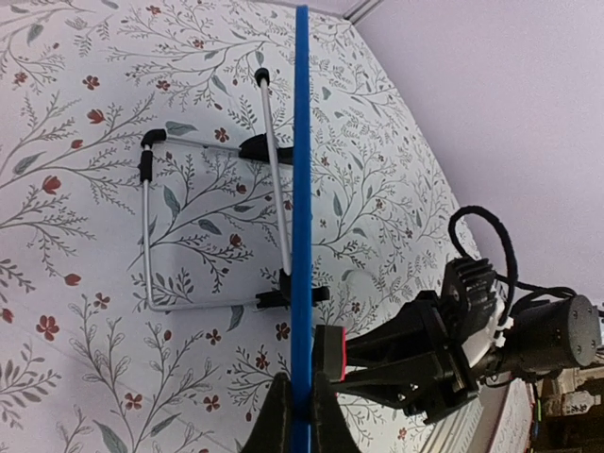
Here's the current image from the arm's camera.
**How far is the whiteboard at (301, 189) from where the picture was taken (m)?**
0.097

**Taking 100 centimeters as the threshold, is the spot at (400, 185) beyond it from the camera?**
nope

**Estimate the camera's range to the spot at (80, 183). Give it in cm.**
21.0

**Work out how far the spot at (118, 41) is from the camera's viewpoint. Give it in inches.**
10.4

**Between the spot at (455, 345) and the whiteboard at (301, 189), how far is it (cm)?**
18.8

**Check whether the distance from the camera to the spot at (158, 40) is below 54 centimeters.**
yep

